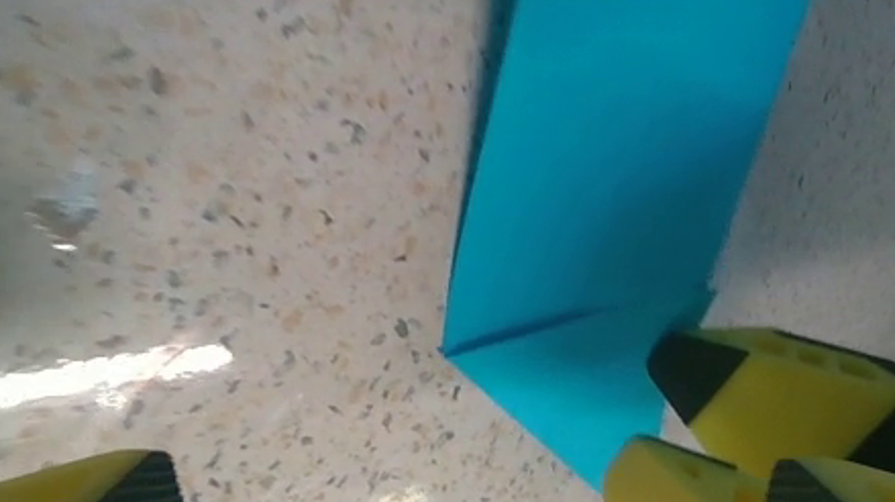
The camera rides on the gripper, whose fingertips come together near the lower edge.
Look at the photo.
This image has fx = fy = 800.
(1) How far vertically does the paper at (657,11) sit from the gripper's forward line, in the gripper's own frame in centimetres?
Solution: up 3.2 centimetres
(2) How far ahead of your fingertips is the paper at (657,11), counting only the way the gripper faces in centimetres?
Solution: 10.1 centimetres
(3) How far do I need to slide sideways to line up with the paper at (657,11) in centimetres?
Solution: right 3.8 centimetres
